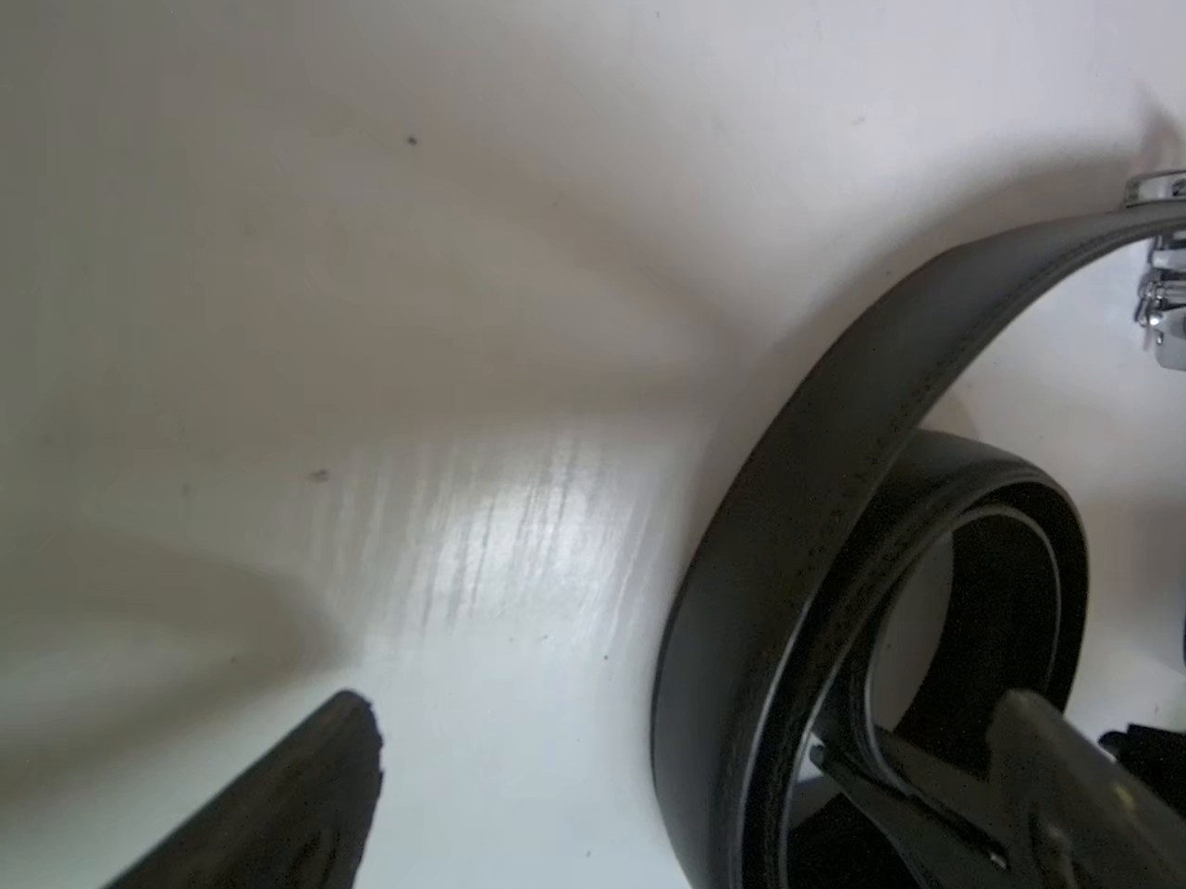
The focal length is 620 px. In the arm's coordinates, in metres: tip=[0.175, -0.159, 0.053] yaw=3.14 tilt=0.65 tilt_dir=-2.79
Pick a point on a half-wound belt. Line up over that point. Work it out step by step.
Half-wound belt: pixel (782, 513)
Spot straight below the gripper: (569, 588)
Gap right in the image ≈ 0.040 m
Gap up in the image ≈ 0.012 m
Image right, in the arm's axes = (cos(yaw), sin(yaw)) = (cos(3.14), sin(3.14)) = (-1.000, 0.002)
Image up, in the arm's axes = (-sin(yaw), cos(yaw)) = (-0.002, -1.000)
Move = gap right × image right + gap up × image up = 0.040 × (-1.000, 0.002) + 0.012 × (-0.002, -1.000) = (-0.040, -0.012) m
Target = tip + move = (0.175, -0.159) + (-0.040, -0.012) = (0.135, -0.171) m
Length of the move = √((-0.040)² + (-0.012)²) = 0.042 m
Lined up already (within 0.02 m)? 0.042 ≥ 0.02, so no
